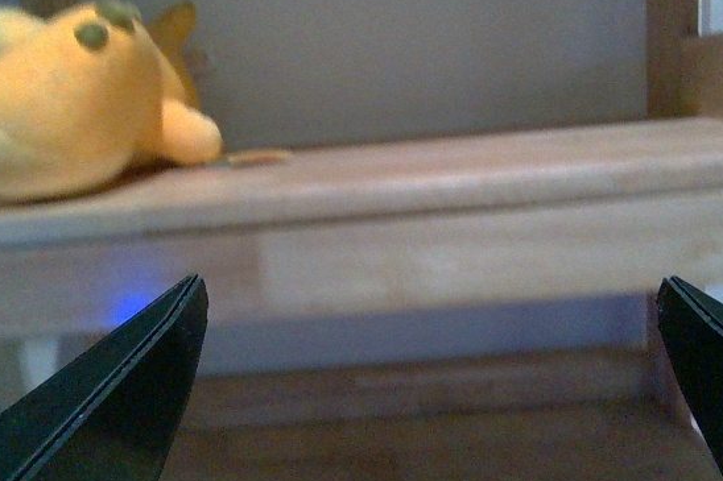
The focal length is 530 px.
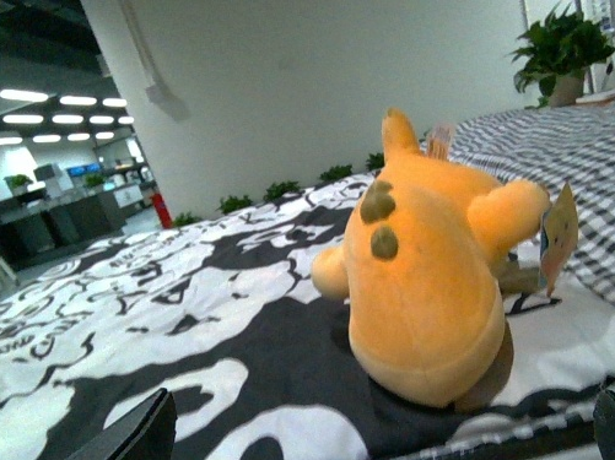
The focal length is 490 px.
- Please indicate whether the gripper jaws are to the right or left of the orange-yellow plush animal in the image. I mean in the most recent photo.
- Left.
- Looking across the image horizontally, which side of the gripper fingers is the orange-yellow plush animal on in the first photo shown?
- Left.
